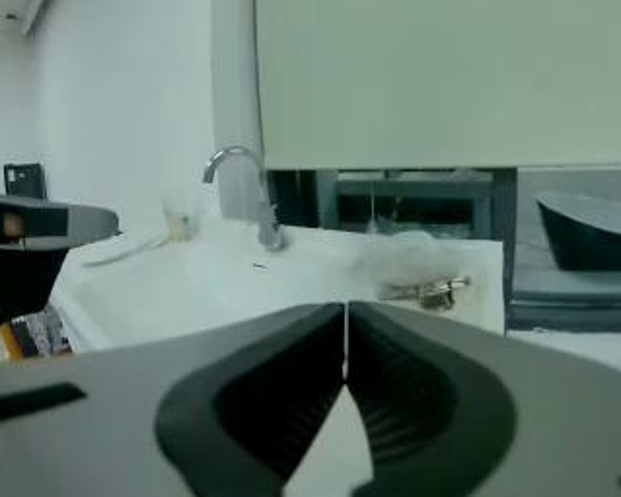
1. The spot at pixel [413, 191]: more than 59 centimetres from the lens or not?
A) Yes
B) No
A) Yes
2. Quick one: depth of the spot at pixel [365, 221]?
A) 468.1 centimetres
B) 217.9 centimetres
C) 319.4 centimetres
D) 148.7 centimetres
D) 148.7 centimetres
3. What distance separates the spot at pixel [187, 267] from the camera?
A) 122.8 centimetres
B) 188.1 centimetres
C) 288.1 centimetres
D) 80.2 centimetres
D) 80.2 centimetres
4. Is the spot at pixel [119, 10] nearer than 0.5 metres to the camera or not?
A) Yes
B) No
B) No
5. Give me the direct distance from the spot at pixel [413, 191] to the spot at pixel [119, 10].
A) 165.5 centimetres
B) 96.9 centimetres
A) 165.5 centimetres
